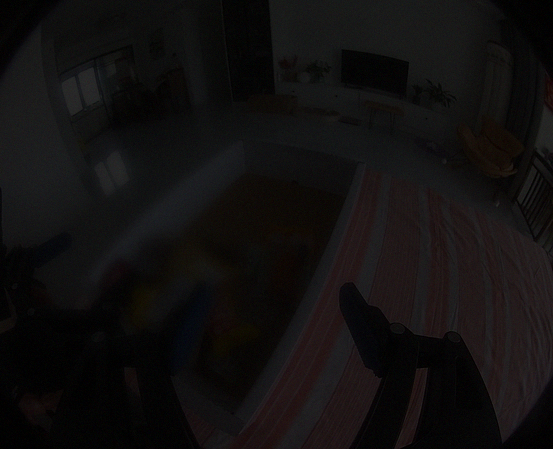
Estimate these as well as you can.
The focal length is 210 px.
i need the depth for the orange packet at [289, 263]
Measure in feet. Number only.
1.2
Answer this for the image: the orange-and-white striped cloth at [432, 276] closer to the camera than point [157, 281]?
no
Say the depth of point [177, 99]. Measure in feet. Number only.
10.3
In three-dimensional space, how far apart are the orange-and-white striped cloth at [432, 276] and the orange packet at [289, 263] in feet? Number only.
0.9
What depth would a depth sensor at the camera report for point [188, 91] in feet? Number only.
10.4
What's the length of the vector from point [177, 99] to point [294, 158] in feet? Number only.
12.9
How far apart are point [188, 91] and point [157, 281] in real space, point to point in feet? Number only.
13.8
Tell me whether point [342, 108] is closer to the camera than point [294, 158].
no
